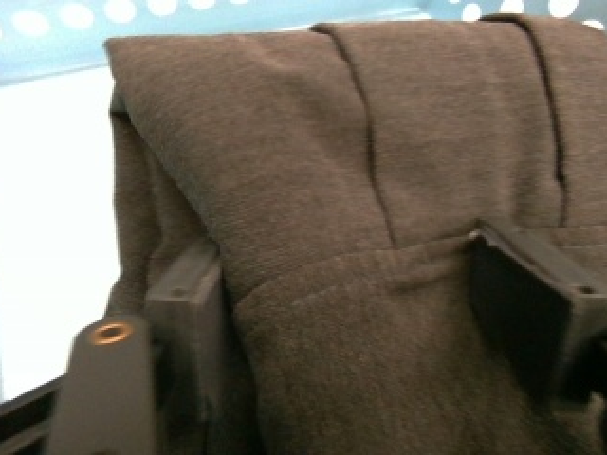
The camera's distance to pixel <18, 209> comes out to 14.0 centimetres.
In the depth comparison of pixel <33, 109> and pixel <463, 264>, the closer one is pixel <463, 264>.
The scene depth at pixel <21, 190> is 14.3 centimetres.
The camera is separated from pixel <8, 101> by 15.5 centimetres.
From where the picture was taken, pixel <25, 122> is about 15.3 centimetres away.
Looking through the camera, pixel <150, 31> is about 16.1 centimetres away.
The 3D distance between pixel <21, 190> and pixel <463, 264> comes to 14.4 centimetres.
